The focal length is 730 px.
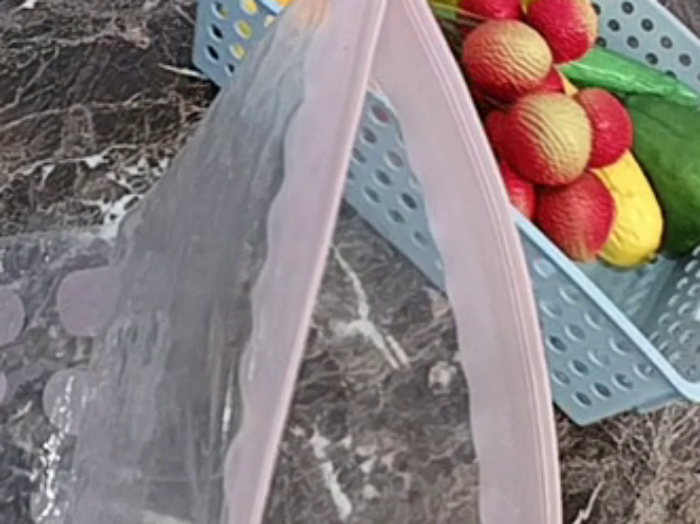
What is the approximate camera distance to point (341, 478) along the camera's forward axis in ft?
0.957

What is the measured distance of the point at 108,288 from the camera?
11.62 inches

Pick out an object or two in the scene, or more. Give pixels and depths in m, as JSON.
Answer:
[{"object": "pinkish zipper", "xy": [295, 267], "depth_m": 0.098}, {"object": "basket", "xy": [654, 370], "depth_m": 0.274}]

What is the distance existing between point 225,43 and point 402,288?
0.465ft

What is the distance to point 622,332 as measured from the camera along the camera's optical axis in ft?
0.892

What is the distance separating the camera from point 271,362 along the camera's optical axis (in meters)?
0.094

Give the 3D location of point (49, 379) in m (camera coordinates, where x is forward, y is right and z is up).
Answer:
(0.270, -0.119, -0.048)

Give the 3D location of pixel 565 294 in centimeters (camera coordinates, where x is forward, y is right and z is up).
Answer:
(28.1, 8.6, -1.3)

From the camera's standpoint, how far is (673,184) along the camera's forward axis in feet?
1.178

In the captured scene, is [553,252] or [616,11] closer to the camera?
[553,252]

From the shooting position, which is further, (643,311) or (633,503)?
(643,311)

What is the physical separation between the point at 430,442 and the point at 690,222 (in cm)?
18.3

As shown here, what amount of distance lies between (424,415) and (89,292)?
15.5 cm

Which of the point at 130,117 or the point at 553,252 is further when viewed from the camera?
the point at 130,117

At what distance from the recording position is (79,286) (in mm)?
291

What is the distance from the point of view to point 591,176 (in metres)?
0.312

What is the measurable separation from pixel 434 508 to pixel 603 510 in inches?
3.59

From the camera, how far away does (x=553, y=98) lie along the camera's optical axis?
11.65 inches
